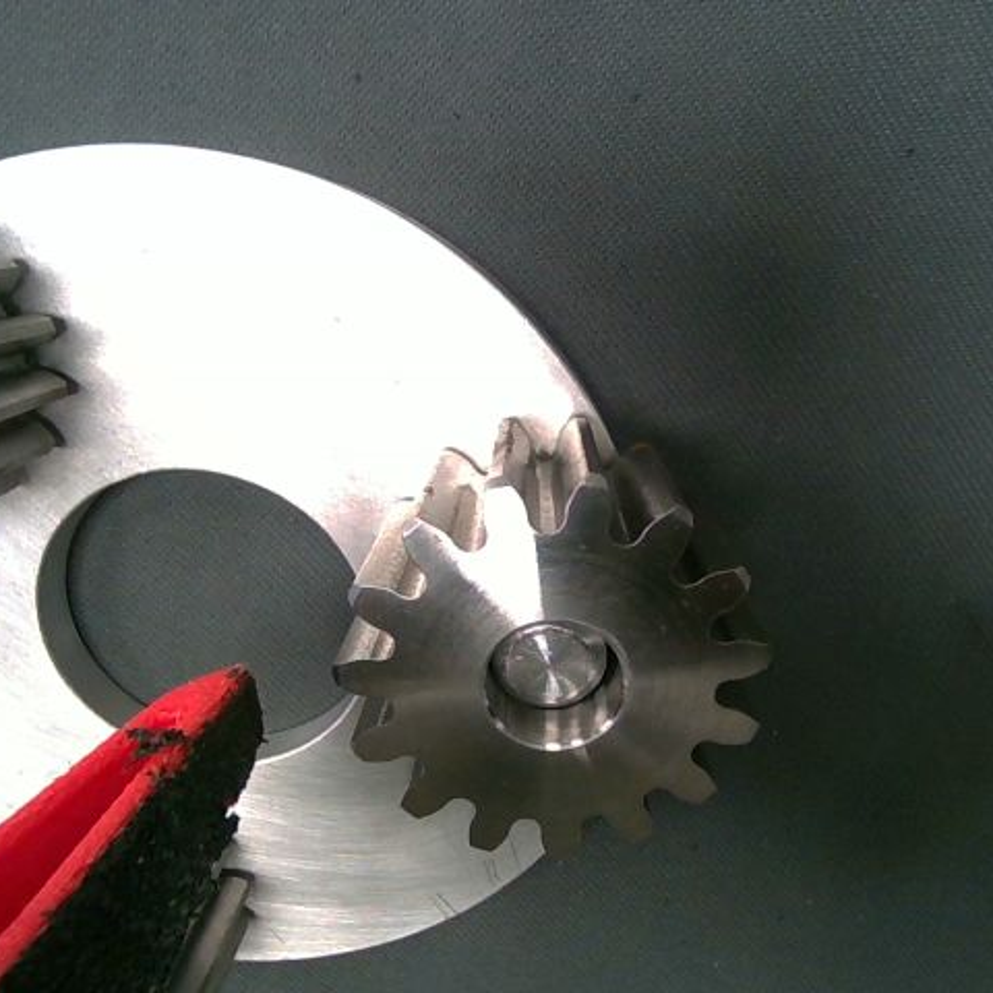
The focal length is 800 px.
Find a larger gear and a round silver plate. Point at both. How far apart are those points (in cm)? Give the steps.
Larger gear: pixel (549, 681), depth ≈ 9.9 cm
Round silver plate: pixel (276, 336), depth ≈ 10.9 cm
Difference across the image ≈ 5.9 cm
Depth difference = 10.9 - 9.9 = 1.0 cm
Total distance = √(difference across the image² + depth difference²) = √(5.9² + 1.0²) = 6.0 cm
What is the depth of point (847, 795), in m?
0.146
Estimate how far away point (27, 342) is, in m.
0.103
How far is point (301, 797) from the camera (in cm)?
13.4
